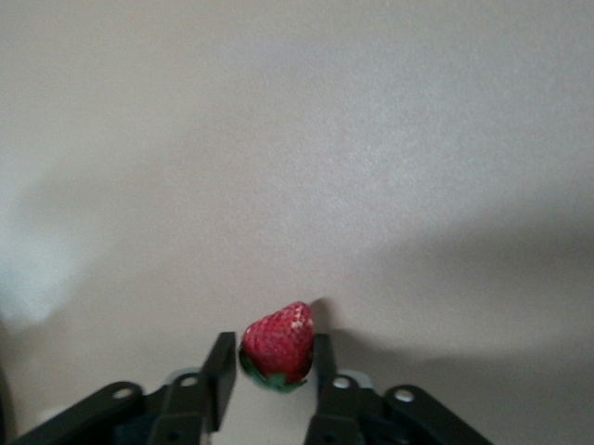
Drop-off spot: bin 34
Question: Depth reading at the tabletop near (370, 138)?
Answer: 154 millimeters or so.

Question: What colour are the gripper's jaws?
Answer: Black

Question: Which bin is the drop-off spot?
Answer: Bin 34

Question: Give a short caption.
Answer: A robot gripper holds a red strawberry over a plain pale surface.

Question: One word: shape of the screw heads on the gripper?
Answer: Round

